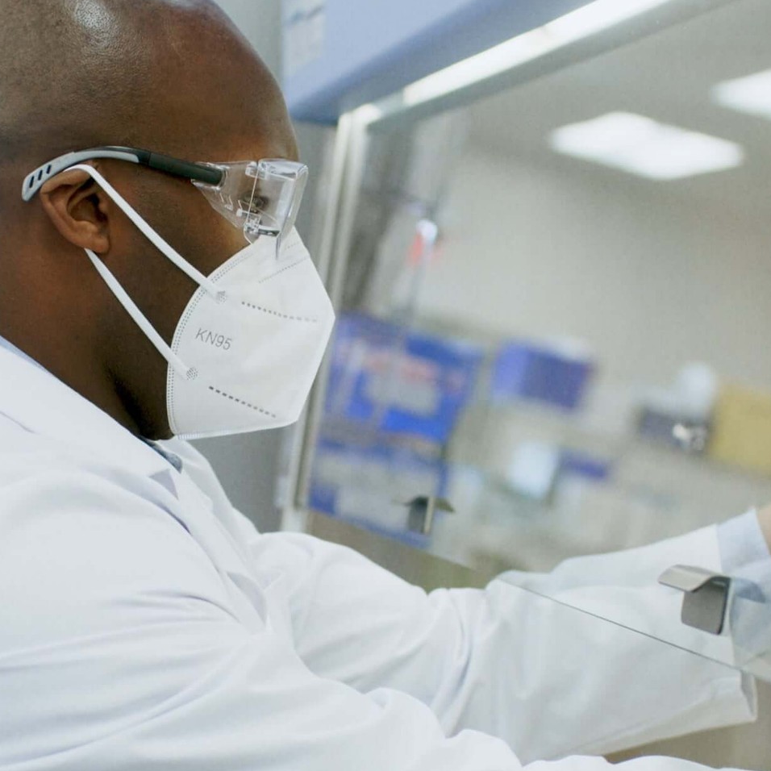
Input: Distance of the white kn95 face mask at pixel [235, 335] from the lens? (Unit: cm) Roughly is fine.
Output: The white kn95 face mask at pixel [235, 335] sits about 106 centimetres away.
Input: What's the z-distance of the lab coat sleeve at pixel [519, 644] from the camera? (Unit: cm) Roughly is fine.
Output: Roughly 122 centimetres.
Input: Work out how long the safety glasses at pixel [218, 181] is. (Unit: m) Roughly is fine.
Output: My estimate is 0.17 metres.
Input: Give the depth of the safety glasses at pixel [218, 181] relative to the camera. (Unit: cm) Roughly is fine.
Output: 101 centimetres from the camera.
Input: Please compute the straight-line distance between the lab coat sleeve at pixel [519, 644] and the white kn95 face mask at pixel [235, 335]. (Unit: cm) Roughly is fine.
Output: approx 34 centimetres
